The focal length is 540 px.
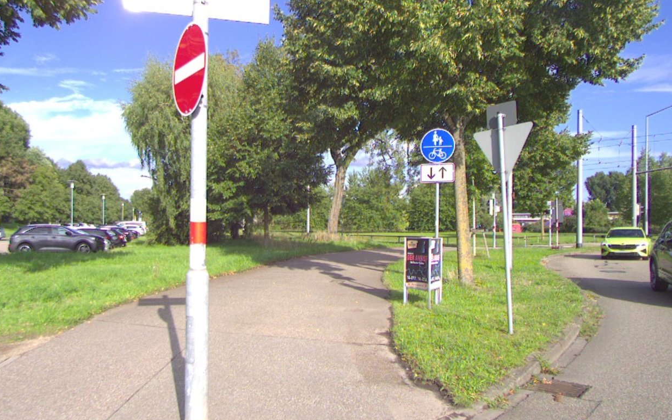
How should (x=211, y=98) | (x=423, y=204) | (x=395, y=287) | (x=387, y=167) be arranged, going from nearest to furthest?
(x=211, y=98) < (x=395, y=287) < (x=387, y=167) < (x=423, y=204)

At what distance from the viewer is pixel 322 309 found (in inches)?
362

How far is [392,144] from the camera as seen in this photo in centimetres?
3516

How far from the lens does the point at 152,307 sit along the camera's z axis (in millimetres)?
8730

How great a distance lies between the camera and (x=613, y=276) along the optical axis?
650 inches

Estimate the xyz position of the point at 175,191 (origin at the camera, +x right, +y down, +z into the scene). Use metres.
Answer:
(-9.91, -1.09, 32.41)

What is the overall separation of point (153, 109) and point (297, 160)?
26.4 ft

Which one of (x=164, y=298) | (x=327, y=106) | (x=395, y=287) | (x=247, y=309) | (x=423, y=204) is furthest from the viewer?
(x=423, y=204)

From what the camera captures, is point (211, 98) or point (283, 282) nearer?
point (211, 98)

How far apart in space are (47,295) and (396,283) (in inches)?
292

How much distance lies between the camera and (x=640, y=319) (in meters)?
9.13

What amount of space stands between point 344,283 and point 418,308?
12.7 ft

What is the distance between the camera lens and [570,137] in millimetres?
30663

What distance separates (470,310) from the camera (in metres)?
8.82

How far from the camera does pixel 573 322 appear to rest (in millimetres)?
8148

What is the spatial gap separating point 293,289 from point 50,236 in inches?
733

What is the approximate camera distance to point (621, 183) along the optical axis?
60.4 meters

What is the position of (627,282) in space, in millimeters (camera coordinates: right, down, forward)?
(7426, 1802, 15025)

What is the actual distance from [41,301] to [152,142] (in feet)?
63.2

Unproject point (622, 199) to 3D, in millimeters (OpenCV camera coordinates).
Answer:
(29023, -962, 59883)

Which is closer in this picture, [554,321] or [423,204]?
[554,321]

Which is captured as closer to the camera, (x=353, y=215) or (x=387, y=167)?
(x=387, y=167)

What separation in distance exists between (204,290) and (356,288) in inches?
132
